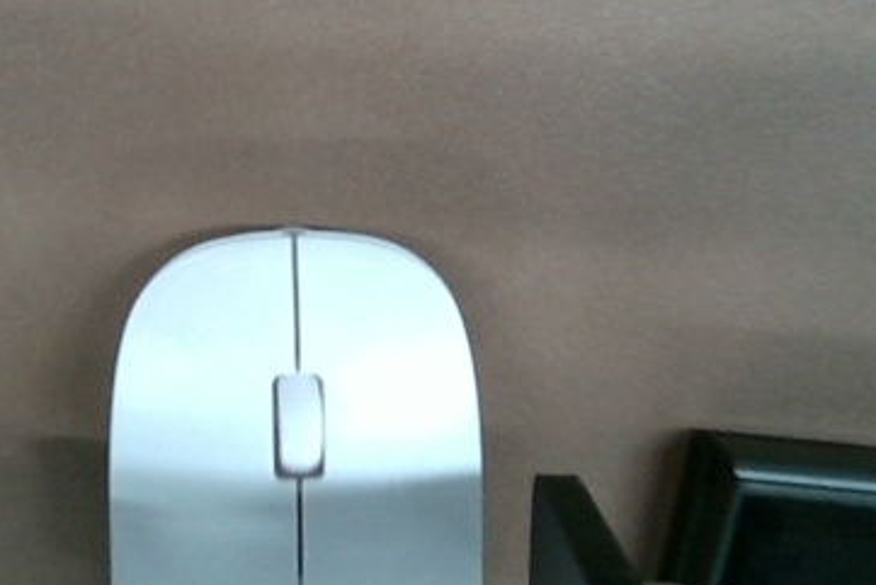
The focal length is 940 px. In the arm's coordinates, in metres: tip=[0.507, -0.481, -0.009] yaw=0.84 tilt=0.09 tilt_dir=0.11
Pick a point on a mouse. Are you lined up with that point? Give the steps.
Mouse: at (294, 527)
Spot straight below the gripper: (256, 538)
Offset right in the image ≈ 0.005 m
Offset up in the image ≈ 0.018 m
Image right, in the arm's axes = (cos(yaw), sin(yaw)) = (cos(0.84), sin(0.84)) = (0.667, 0.745)
Image up, in the arm's axes = (-sin(yaw), cos(yaw)) = (-0.745, 0.667)
Move = offset right × image right + offset up × image up = 0.005 × (0.667, 0.745) + 0.018 × (-0.745, 0.667) = (-0.010, 0.016) m
New position = tip + move = (0.507, -0.481) + (-0.010, 0.016) = (0.497, -0.465) m
Length of the move = √((-0.010)² + 0.016²) = 0.019 m
Lined up (within 0.02 m)? 0.019 < 0.02, so yes
